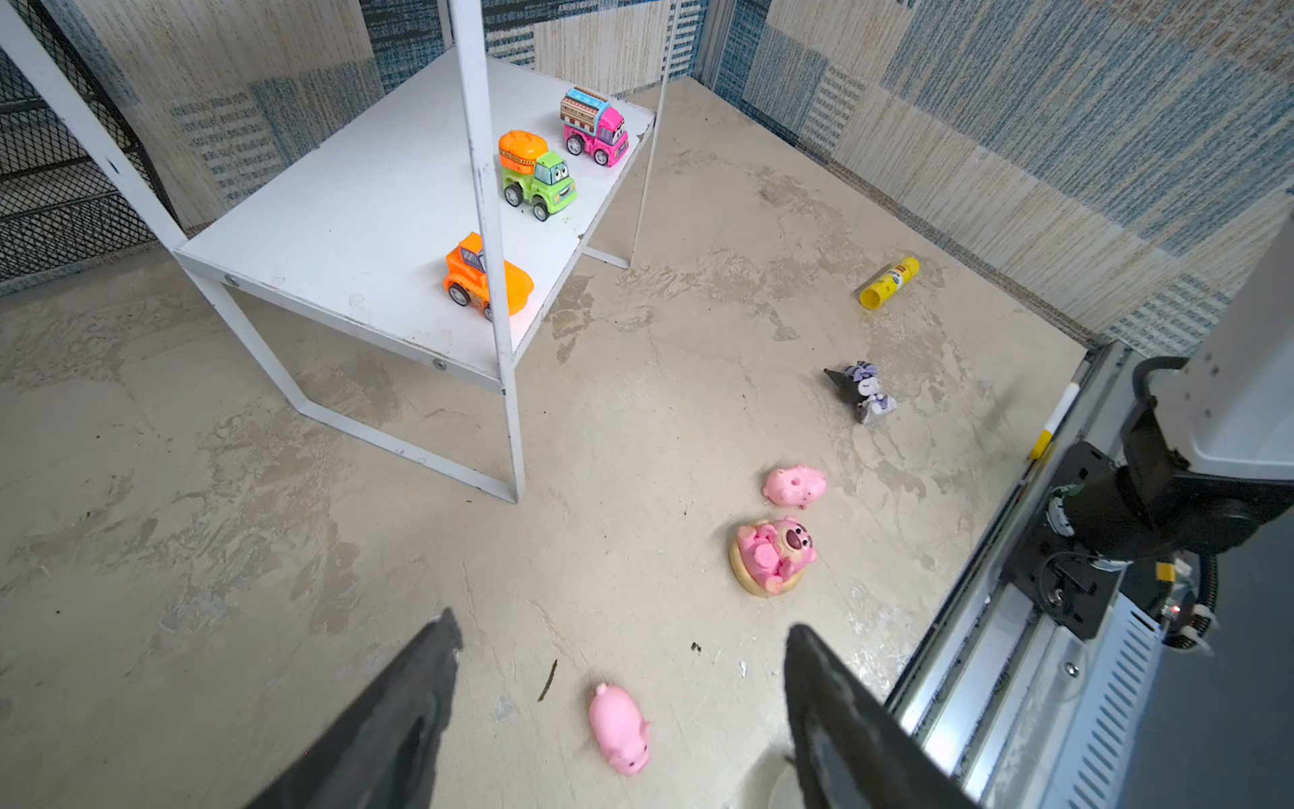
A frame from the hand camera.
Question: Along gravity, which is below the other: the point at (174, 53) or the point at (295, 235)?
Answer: It's the point at (174, 53).

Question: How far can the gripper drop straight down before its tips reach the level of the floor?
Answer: The tips are 25.7 centimetres up.

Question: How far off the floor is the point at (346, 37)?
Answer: Its height is 12.2 centimetres.

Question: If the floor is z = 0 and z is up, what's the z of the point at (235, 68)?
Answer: Its height is 11.4 centimetres.

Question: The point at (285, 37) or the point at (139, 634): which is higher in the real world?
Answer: The point at (285, 37) is higher.

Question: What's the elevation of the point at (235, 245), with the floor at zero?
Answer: Its height is 16.4 centimetres.

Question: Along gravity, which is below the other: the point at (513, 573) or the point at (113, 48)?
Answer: The point at (513, 573) is lower.

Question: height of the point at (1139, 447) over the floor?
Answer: It's 12.2 centimetres up.

